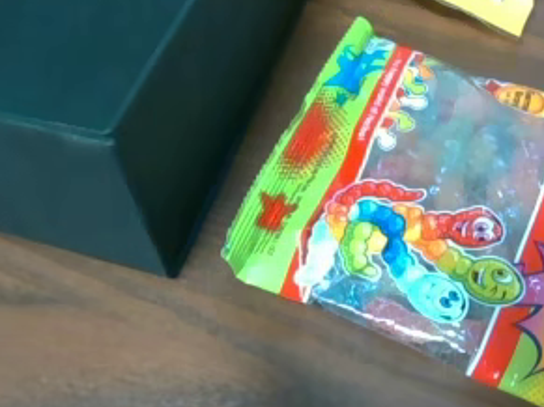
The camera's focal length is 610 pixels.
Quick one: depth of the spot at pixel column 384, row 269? 20.4 cm.
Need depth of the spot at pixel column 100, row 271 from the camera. 23.1 cm.
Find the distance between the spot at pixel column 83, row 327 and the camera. 21.8 cm.
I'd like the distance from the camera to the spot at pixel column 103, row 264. 23.3 cm.
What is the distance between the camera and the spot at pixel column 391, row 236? 21.0 cm.
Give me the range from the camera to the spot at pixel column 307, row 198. 22.1 cm.
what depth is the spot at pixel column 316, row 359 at 20.6 cm.
